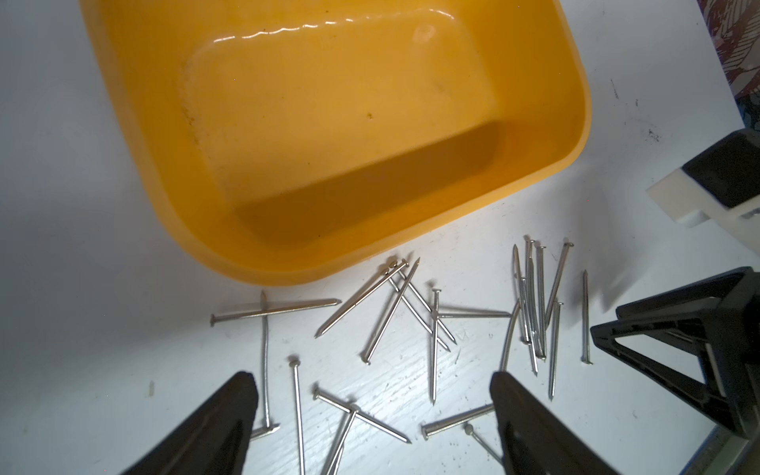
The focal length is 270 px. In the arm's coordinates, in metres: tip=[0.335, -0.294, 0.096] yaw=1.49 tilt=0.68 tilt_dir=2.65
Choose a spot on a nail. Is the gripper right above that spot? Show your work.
Nail: pixel (339, 315)
Going straight down, the gripper lands at: (337, 334)
Offset right in the picture ≈ 0.000 m
Offset up in the picture ≈ 0.012 m
Picture right, in the arm's axes = (cos(yaw), sin(yaw)) = (cos(1.49), sin(1.49)) = (0.081, 0.997)
Picture up, in the arm's axes = (-sin(yaw), cos(yaw)) = (-0.997, 0.081)
Move = offset right × picture right + offset up × picture up = 0.000 × (0.081, 0.997) + 0.012 × (-0.997, 0.081) = (-0.012, 0.001) m
Goal = tip + move = (0.335, -0.294) + (-0.012, 0.001) = (0.323, -0.293) m
Distance to move = √((-0.012)² + 0.001²) = 0.012 m
Lined up (within 0.02 m)? 0.012 < 0.02, so yes
